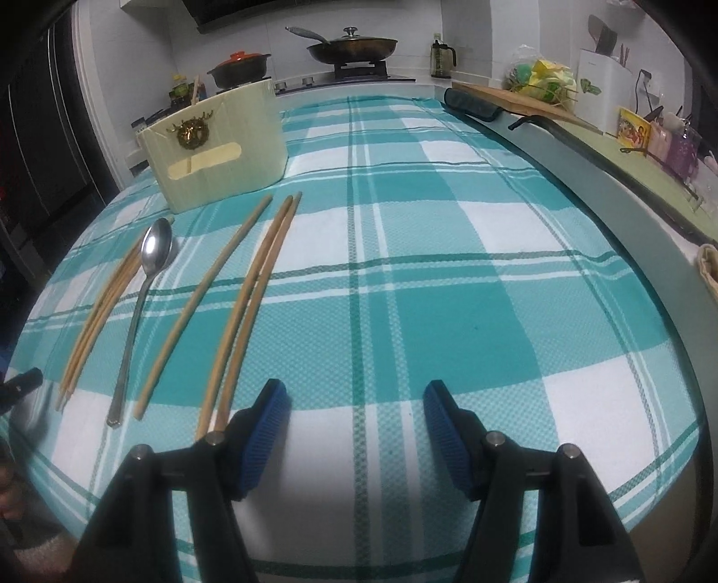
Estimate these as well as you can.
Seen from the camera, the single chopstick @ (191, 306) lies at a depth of 17.4 cm.
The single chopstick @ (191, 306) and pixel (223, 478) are 14.6 cm apart.
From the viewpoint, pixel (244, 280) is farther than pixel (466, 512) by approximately 9.9 cm.
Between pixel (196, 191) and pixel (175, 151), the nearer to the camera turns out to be pixel (175, 151).
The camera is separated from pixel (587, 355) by 11.9 cm.
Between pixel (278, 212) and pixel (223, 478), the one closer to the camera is pixel (223, 478).
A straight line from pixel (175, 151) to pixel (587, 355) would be 40.8 cm long.
